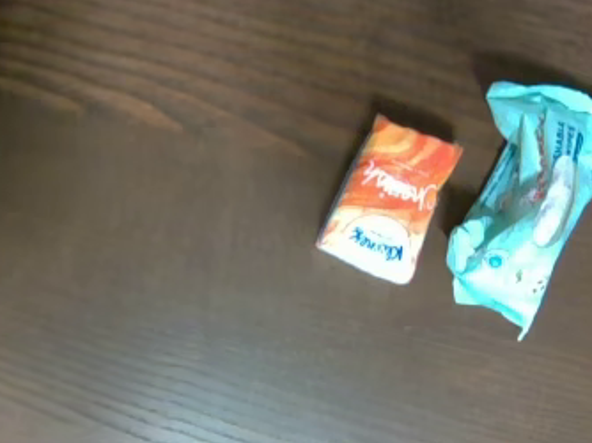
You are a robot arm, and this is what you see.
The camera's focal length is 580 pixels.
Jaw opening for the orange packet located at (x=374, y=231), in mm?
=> 46 millimeters
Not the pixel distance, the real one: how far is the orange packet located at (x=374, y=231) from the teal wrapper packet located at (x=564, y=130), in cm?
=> 10.0 centimeters
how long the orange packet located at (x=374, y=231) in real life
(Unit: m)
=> 0.072 meters
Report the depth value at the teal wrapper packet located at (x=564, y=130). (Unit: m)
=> 0.271 meters
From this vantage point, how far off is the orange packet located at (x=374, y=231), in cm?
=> 28.6 centimeters
